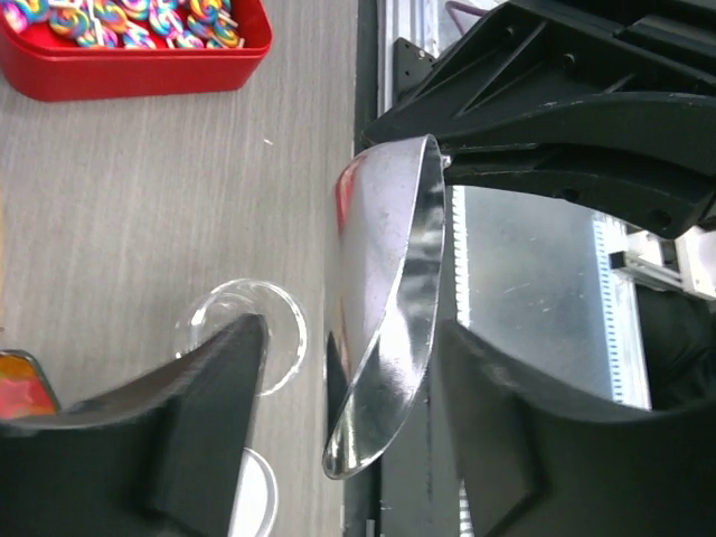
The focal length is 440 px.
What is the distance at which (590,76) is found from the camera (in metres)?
0.154

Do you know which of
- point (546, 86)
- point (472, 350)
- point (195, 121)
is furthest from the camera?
point (195, 121)

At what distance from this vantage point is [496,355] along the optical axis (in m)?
0.104

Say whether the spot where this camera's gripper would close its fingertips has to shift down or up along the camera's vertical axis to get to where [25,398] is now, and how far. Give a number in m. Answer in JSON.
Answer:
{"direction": "down", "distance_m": 0.056}

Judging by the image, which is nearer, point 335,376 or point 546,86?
point 335,376

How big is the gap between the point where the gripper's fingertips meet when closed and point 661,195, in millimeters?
117

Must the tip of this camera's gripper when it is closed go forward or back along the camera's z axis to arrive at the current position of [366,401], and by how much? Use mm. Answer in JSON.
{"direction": "back", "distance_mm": 33}

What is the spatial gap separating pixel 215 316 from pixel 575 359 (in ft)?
1.733

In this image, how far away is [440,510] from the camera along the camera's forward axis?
43.6cm

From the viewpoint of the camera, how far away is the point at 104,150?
0.320 metres

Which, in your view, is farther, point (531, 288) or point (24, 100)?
point (531, 288)

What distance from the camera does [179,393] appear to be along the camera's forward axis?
0.264 feet

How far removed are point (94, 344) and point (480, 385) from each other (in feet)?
0.928

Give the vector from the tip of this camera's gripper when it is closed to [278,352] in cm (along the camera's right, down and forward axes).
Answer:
(-6.5, 5.1, 22.1)

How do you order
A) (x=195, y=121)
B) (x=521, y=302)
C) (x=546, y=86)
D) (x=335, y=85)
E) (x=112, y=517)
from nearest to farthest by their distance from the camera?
(x=112, y=517) → (x=546, y=86) → (x=195, y=121) → (x=335, y=85) → (x=521, y=302)

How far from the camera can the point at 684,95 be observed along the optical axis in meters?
0.127

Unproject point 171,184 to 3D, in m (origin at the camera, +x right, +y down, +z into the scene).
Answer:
(-0.148, -0.068, 0.344)

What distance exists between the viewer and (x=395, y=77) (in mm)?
509

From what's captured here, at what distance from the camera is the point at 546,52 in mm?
164

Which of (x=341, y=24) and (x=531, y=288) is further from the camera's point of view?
(x=531, y=288)

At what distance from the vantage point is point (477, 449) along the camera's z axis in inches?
4.02

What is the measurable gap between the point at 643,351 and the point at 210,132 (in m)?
0.757

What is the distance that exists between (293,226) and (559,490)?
360 mm

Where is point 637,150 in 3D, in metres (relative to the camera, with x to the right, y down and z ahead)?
(0.092, -0.040, 0.143)

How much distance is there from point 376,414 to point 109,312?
254mm

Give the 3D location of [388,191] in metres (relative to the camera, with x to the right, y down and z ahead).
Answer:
(0.008, -0.023, 0.126)

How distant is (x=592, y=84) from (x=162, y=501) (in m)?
0.176
